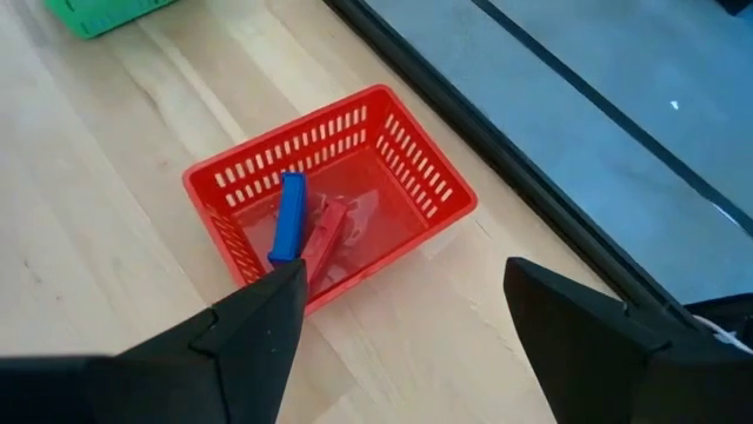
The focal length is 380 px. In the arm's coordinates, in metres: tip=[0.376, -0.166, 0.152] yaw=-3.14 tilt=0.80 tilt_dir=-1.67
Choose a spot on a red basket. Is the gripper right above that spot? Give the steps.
Red basket: at (382, 210)
Where the gripper would land: (363, 340)
Gap right in the picture ~ 0.012 m
Gap up in the picture ~ 0.095 m
Picture right, in the arm's axes = (cos(yaw), sin(yaw)) = (cos(-3.14), sin(-3.14)) = (-1.000, -0.002)
Picture up, in the arm's axes = (-sin(yaw), cos(yaw)) = (0.002, -1.000)
Move = gap right * picture right + gap up * picture up = 0.012 * (-1.000, -0.002) + 0.095 * (0.002, -1.000) = (-0.012, -0.095) m
Target = tip + move = (0.376, -0.166) + (-0.012, -0.095) = (0.364, -0.261) m
Distance to move = sqrt((-0.012)**2 + (-0.095)**2) = 0.096 m
Lined up (within 0.02 m)? 0.096 >= 0.02, so no
